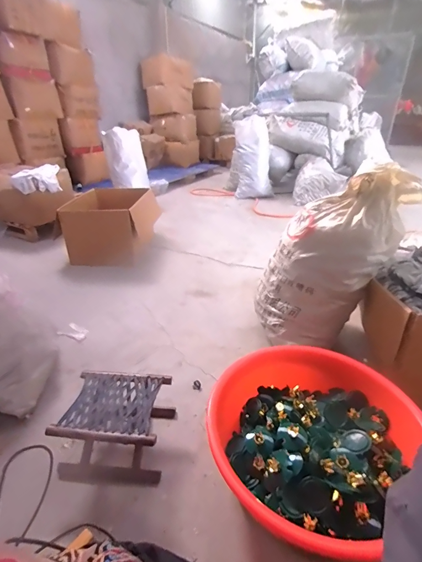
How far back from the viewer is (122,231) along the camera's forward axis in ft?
6.303

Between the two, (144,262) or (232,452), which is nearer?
(232,452)

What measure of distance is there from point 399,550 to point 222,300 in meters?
1.300

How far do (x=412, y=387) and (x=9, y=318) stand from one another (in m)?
1.363

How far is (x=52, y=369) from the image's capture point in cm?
116.1

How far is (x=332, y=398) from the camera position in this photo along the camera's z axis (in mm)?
1026

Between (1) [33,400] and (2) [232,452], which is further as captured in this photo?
(1) [33,400]

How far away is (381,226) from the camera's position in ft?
3.410

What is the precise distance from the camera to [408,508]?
0.408m

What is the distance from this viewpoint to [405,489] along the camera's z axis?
433 mm

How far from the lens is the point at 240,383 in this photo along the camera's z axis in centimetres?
100.7

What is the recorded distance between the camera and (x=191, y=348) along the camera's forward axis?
1.319 meters

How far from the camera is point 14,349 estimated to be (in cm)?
105.4

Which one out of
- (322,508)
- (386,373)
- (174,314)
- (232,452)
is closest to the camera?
(322,508)

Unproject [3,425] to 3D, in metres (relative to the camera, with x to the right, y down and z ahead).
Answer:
(-0.674, 0.471, 1.017)

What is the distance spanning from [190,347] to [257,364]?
379mm

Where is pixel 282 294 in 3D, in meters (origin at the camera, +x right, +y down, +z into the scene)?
(0.280, 0.053, 1.230)

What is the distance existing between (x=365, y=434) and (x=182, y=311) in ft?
3.246

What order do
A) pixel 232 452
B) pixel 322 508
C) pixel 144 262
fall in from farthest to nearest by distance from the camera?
pixel 144 262, pixel 232 452, pixel 322 508

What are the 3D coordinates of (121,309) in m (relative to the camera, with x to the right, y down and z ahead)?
(-0.467, 0.148, 1.626)

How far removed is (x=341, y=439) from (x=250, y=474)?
0.864 feet

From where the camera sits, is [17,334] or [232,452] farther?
[17,334]

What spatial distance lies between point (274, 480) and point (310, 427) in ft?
0.605
